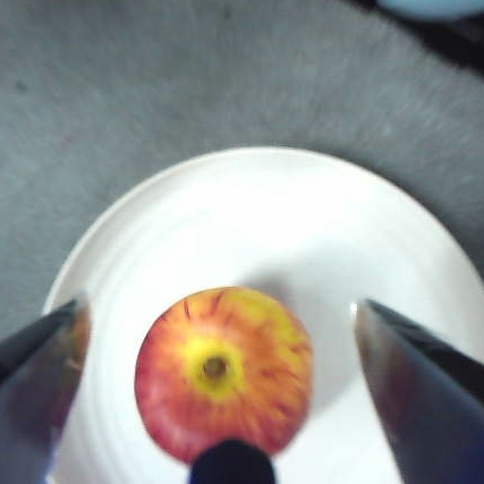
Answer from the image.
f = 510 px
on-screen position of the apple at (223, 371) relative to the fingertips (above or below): below
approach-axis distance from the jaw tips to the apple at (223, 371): 3.3 cm
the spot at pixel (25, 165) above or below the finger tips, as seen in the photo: above
